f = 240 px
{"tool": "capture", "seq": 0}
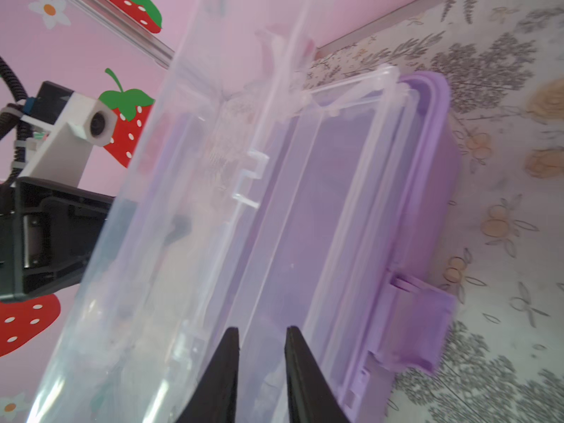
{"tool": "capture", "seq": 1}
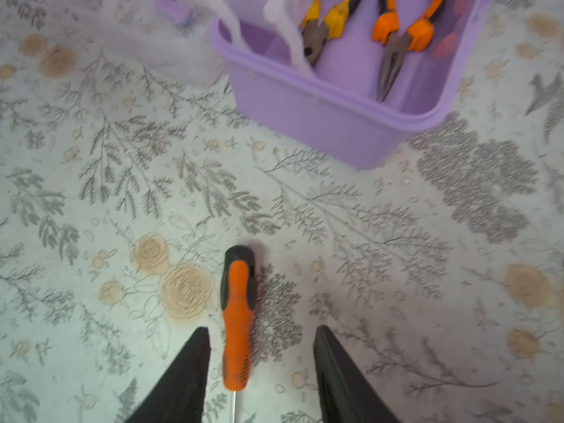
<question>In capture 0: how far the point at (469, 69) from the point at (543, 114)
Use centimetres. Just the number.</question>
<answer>6.6</answer>
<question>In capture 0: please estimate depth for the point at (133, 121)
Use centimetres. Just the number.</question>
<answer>55.5</answer>
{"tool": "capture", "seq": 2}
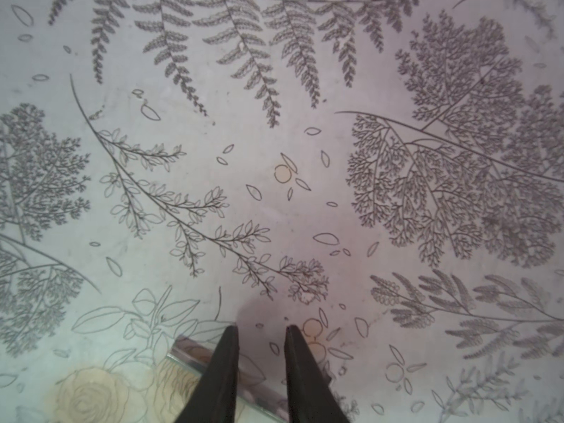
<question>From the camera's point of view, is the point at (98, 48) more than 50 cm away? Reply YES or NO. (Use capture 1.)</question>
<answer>NO</answer>
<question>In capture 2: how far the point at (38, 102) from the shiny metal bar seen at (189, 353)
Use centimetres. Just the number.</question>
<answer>11.2</answer>
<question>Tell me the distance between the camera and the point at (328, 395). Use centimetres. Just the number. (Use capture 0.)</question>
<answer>6.4</answer>
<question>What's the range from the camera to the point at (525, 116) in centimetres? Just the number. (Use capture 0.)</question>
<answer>16.8</answer>
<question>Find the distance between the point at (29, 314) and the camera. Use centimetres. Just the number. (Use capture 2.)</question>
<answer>8.5</answer>
